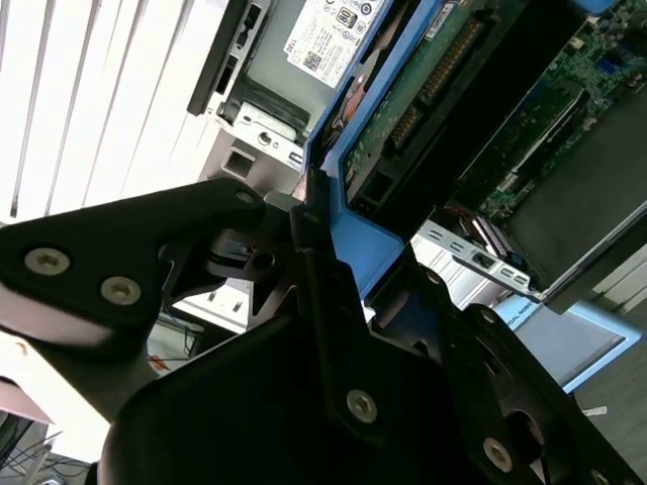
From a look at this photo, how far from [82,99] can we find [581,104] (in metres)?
0.505

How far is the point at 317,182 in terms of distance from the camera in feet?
0.489

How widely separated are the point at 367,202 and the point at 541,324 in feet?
1.735

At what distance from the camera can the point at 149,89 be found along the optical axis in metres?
0.433

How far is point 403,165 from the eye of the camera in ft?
0.407

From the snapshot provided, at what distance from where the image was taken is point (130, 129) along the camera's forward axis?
0.458m

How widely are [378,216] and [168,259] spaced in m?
0.069

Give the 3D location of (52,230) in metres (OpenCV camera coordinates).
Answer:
(-0.049, -0.002, 0.072)

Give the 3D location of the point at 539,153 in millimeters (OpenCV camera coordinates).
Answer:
(239, -96, 438)

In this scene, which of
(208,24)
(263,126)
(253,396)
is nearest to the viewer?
(253,396)

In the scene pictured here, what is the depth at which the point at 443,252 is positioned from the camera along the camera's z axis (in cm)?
53.5

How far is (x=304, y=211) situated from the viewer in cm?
11.8

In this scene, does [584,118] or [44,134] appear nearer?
[584,118]

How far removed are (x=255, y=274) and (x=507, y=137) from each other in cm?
37.8

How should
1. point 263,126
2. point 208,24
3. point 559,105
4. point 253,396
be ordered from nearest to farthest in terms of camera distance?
point 253,396, point 263,126, point 559,105, point 208,24

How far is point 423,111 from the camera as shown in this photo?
117 mm

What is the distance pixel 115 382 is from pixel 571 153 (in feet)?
1.624

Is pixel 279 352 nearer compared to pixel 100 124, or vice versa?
pixel 279 352

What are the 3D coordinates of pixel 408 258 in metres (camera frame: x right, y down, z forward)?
(0.029, 0.006, 0.134)

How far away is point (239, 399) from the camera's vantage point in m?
0.064

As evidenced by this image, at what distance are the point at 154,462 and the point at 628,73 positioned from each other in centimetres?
51.3

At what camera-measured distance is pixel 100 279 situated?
2.68 inches

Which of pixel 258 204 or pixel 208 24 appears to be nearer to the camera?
pixel 258 204
